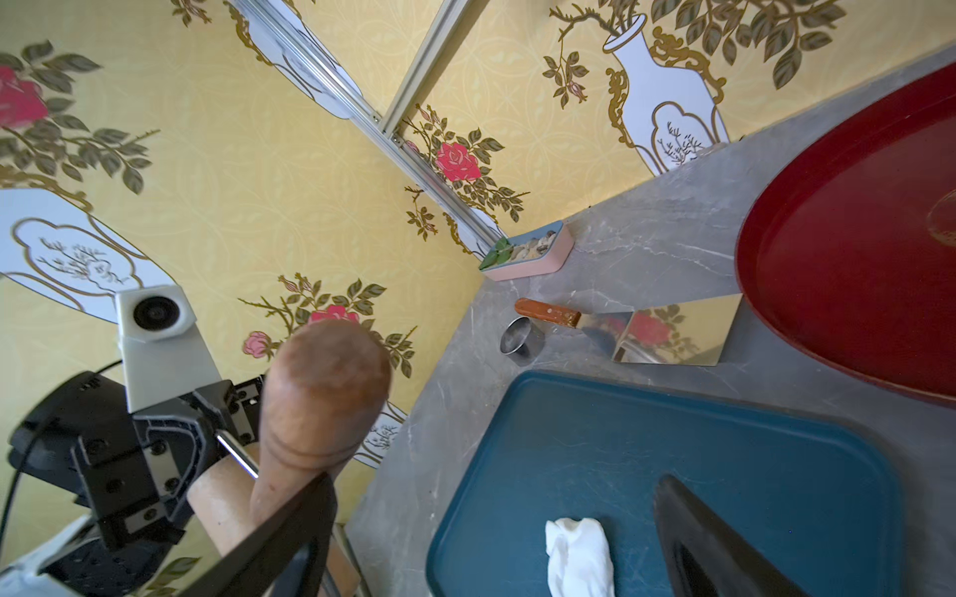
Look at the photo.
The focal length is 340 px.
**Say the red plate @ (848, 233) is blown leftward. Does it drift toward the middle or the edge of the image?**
the middle

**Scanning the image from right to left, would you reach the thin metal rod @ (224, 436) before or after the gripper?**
after

